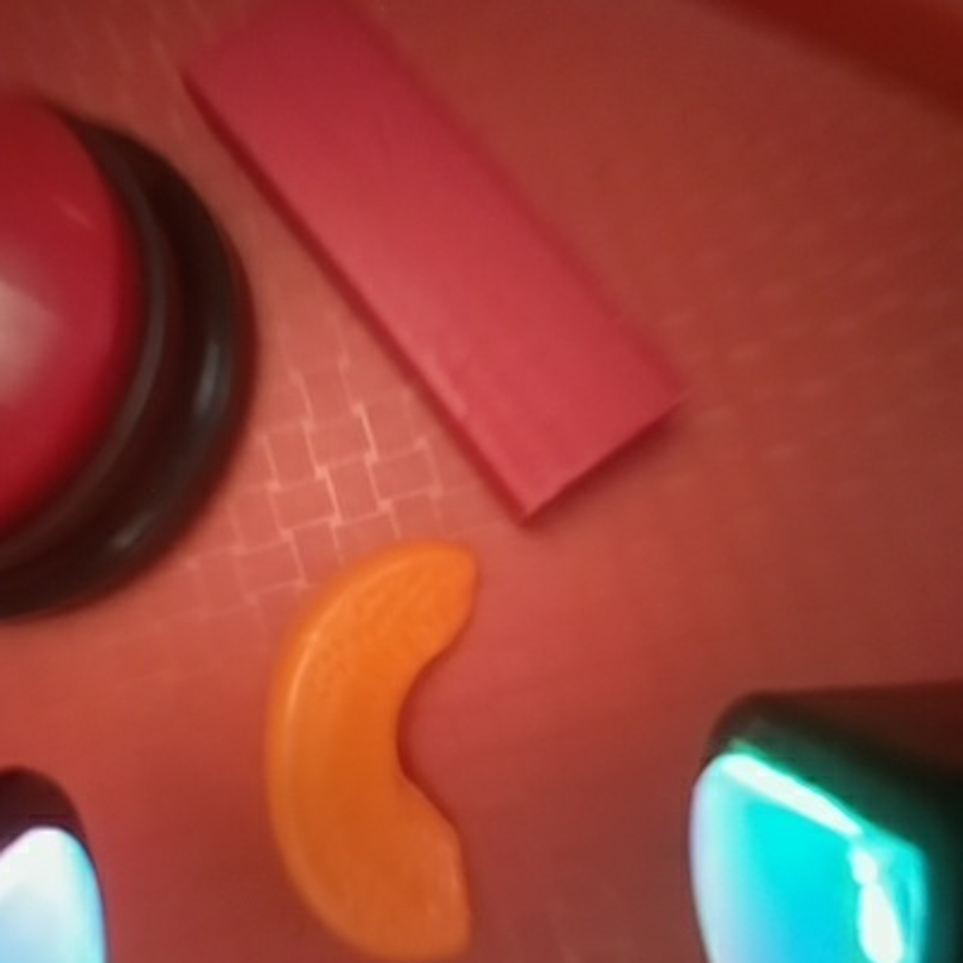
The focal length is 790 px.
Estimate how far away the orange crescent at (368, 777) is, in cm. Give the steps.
Real span ≈ 5.8 cm
Endpoints: (365, 951), (373, 554)
Span in pixels = √((373 - 365)² + (951 - 554)²) = 397 px
Distance from the camera = focal length · real span / span in pixels = 790 · 5.8 / 397 = 11.5 cm
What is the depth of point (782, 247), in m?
0.12
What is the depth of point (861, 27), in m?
0.12
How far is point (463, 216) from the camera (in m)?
0.12
